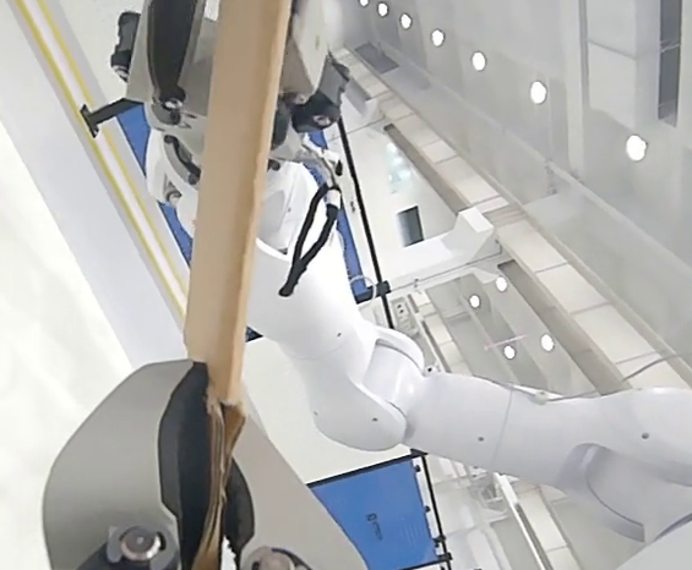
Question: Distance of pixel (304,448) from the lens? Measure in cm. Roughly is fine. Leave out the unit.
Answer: 395

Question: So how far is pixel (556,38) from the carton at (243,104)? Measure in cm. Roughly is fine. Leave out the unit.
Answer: 641

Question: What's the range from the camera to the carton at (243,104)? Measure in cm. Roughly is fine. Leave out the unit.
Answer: 13

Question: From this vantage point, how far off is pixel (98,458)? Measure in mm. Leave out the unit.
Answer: 98

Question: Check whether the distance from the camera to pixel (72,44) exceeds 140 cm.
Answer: yes

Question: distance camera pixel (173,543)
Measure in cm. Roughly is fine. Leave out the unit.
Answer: 8

